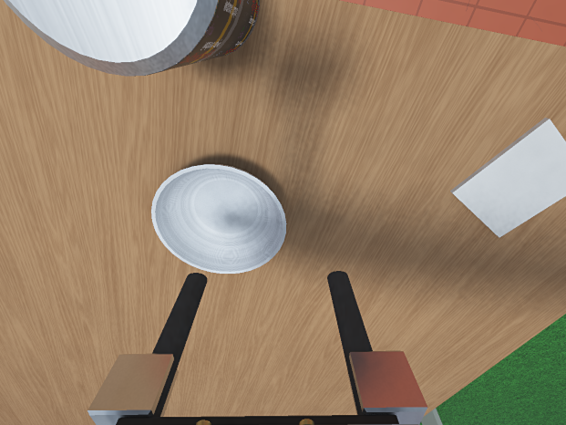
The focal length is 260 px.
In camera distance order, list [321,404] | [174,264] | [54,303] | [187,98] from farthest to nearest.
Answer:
[321,404] > [54,303] > [174,264] > [187,98]

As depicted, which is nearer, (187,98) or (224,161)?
(187,98)

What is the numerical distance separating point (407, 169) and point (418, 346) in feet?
0.938

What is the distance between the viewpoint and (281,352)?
387mm

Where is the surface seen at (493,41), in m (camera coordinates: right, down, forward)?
(0.141, -0.114, 0.176)

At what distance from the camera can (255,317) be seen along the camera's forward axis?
0.342 m

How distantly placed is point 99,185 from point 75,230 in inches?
2.66

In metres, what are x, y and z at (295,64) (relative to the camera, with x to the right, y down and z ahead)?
(0.009, -0.104, 0.183)

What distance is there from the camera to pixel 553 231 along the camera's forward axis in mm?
263

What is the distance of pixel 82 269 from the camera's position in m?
0.294

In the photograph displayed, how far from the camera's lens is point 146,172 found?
229mm

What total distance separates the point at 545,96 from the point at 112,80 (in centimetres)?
31.8

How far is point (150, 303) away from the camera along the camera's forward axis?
12.85 inches

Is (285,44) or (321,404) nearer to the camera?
(285,44)

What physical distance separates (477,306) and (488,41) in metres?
0.296

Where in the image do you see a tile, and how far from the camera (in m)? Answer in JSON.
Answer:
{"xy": [519, 180], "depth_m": 0.227}

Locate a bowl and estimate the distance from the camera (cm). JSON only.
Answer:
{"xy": [219, 219], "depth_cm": 25.1}

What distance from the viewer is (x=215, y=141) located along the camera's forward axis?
21.4cm

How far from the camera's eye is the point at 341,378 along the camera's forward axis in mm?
428
